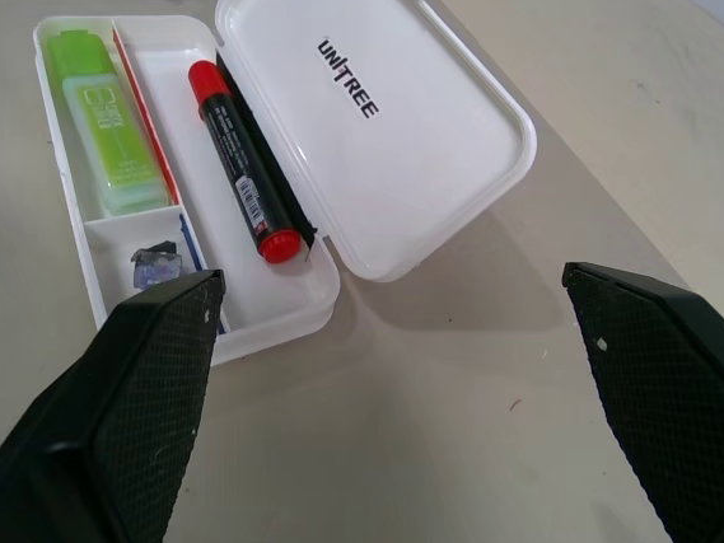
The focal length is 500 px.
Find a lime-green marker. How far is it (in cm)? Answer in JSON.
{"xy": [126, 172], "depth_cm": 20.1}
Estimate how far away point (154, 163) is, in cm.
21.0
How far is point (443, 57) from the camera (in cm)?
19.2
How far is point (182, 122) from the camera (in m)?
0.24
